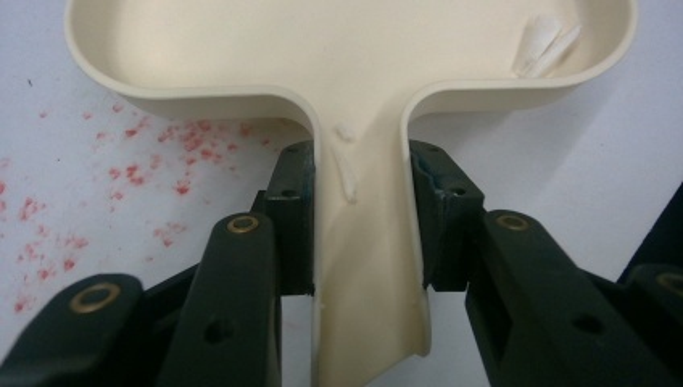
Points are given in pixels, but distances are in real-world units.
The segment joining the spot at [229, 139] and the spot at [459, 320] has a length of 11.2 cm.
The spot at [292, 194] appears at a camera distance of 7.8 cm.
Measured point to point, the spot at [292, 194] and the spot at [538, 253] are 5.0 cm apart.
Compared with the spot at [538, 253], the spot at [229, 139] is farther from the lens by 7.3 cm.
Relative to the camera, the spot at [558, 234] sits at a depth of 13.5 cm.
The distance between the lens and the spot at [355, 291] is 9.9 cm.
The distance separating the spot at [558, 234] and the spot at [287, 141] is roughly 11.1 cm.
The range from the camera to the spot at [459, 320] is 13.1 cm.
